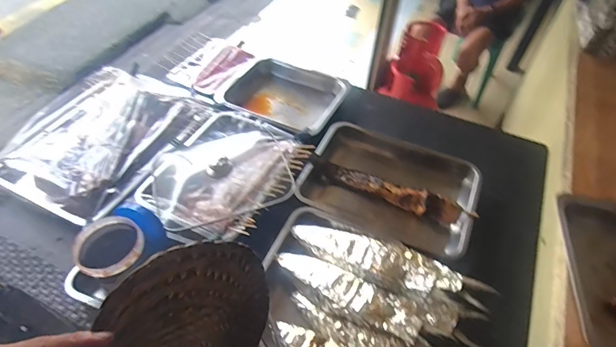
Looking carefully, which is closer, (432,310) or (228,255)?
(228,255)

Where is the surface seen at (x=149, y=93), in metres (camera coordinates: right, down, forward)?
(-0.452, -0.229, 1.099)

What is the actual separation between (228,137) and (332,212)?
1.116 ft

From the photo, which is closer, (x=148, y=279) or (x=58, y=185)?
(x=148, y=279)

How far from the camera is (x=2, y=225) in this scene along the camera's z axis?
2.789ft

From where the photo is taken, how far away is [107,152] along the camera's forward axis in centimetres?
93.5

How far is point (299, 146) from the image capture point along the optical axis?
99.6 centimetres

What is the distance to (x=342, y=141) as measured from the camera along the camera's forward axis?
106.3 centimetres

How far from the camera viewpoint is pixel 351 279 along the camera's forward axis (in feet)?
2.317

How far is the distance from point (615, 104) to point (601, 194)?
0.313 m

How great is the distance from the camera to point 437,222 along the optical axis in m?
0.907

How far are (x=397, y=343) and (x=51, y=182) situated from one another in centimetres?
80.6

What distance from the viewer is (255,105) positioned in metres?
1.221

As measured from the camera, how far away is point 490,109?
7.736 ft

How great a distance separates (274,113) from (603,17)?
104.8 centimetres

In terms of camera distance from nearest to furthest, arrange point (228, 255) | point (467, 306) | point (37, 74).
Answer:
point (228, 255) → point (467, 306) → point (37, 74)

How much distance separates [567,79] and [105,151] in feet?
4.278

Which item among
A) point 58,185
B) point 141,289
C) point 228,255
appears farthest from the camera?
point 58,185

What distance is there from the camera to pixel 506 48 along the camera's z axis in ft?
7.642

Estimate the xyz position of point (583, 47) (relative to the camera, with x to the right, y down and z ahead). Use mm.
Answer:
(881, -402, 1234)

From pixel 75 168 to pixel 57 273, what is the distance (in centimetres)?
24.1

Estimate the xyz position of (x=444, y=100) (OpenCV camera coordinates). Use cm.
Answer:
(85.5, -46.0, 241.7)

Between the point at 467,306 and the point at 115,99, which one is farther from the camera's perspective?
the point at 115,99
